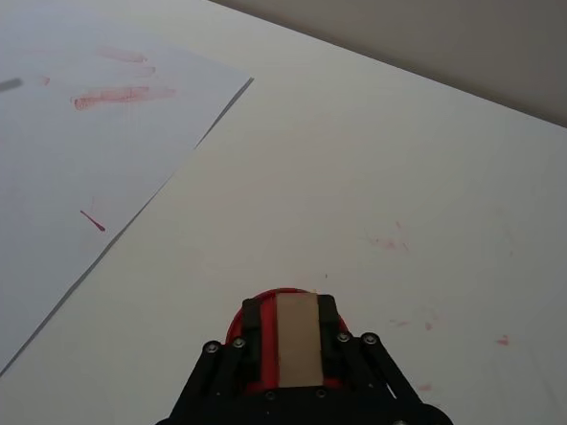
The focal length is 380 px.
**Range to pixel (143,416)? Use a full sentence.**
In camera coordinates, pixel (143,416) has a depth of 17.9 cm.

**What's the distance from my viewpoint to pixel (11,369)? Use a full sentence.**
The z-distance from the camera to pixel (11,369) is 18.2 cm.

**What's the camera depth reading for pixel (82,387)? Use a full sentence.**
In this image, the depth of pixel (82,387) is roughly 18.2 cm.

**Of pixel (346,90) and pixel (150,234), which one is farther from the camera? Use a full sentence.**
Between pixel (346,90) and pixel (150,234), the one that lies farther from the camera is pixel (346,90).

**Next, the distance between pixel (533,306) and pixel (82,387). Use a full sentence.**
Pixel (82,387) lies at a distance from pixel (533,306) of about 26.7 cm.

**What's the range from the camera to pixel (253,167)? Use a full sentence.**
Pixel (253,167) lies at roughly 26.9 cm from the camera.

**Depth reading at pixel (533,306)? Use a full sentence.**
Pixel (533,306) appears at a camera distance of 24.0 cm.

